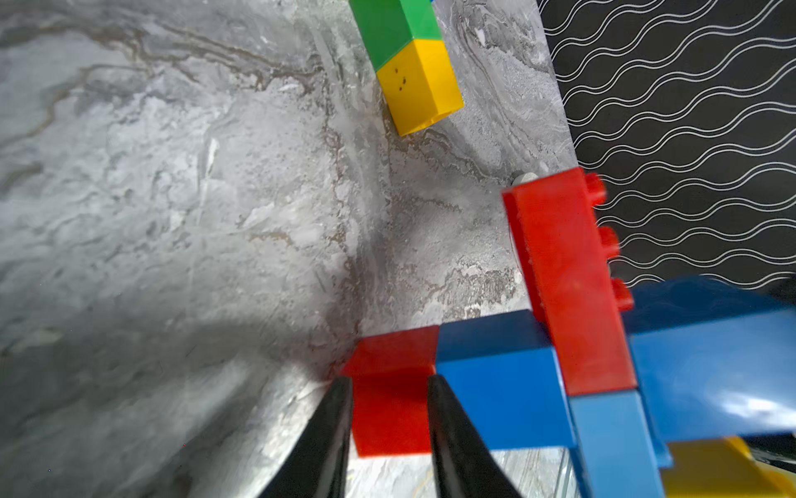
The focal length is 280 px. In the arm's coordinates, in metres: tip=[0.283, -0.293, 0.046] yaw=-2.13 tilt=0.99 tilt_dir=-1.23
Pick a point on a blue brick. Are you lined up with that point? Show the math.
Blue brick: at (496, 353)
Where the gripper would land if lowered straight down: (384, 391)
Gap right in the image ≈ 0.018 m
Gap up in the image ≈ 0.014 m
Image right, in the arm's axes = (cos(yaw), sin(yaw)) = (cos(-2.13), sin(-2.13)) = (-0.531, -0.848)
Image up, in the arm's axes = (-sin(yaw), cos(yaw)) = (0.848, -0.531)
Move = gap right × image right + gap up × image up = 0.018 × (-0.531, -0.848) + 0.014 × (0.848, -0.531) = (0.002, -0.023) m
Goal = tip + move = (0.283, -0.293) + (0.002, -0.023) = (0.285, -0.316) m
Length of the move = √(0.002² + (-0.023)²) = 0.023 m
Lined up (within 0.02 m)? 0.023 ≥ 0.02, so no
